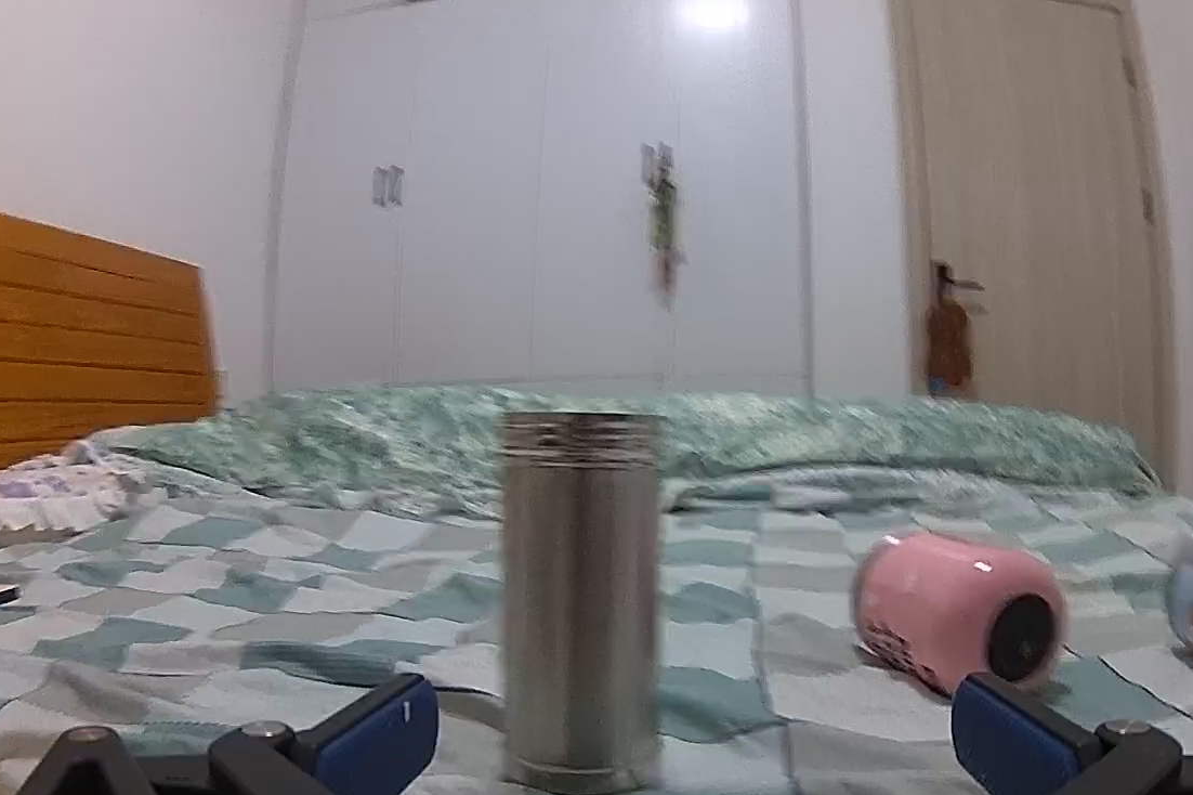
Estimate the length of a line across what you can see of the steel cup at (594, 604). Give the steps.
True span ≈ 5.9 cm
Opposite edges: (502, 604), (659, 604)
Apparent span = 659 - 502 = 157 px
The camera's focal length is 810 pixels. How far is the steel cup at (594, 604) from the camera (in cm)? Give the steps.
Depth = focal length · true span / apparent span = 810 · 5.9 / 157 = 30.4 cm
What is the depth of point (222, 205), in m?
2.073
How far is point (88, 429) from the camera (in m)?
1.423
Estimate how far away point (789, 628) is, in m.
0.521
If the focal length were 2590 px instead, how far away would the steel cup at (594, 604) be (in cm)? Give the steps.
Depth = focal length · true span / apparent span = 2590 · 5.9 / 157 = 97.3 cm
